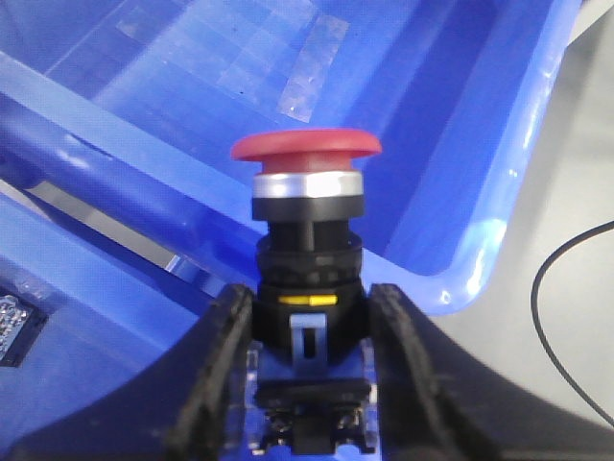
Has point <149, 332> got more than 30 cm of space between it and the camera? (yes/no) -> no
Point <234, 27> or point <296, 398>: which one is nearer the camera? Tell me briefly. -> That would be point <296, 398>.
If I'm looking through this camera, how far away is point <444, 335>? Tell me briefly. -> Roughly 9.7 cm from the viewpoint.
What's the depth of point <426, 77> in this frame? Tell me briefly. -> About 44.5 cm.
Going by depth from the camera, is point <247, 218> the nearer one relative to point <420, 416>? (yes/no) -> no
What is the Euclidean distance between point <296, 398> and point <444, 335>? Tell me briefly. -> ~4.0 cm
